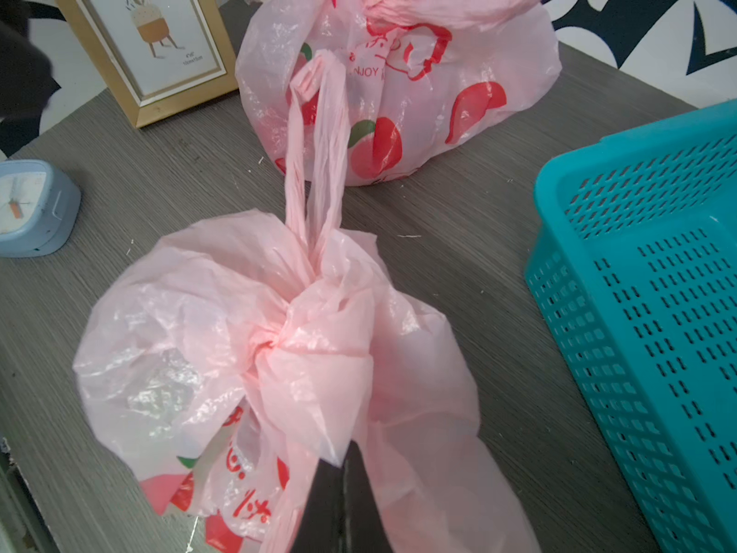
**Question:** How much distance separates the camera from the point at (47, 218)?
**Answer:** 0.286 m or so.

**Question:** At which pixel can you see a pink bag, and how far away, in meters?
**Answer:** (186, 345), 0.106 m

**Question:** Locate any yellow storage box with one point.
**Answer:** I can't see the yellow storage box here.

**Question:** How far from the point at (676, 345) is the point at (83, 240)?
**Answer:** About 0.568 m, straight-line.

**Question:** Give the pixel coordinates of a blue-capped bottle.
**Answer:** I can't tell, because I don't see any blue-capped bottle.

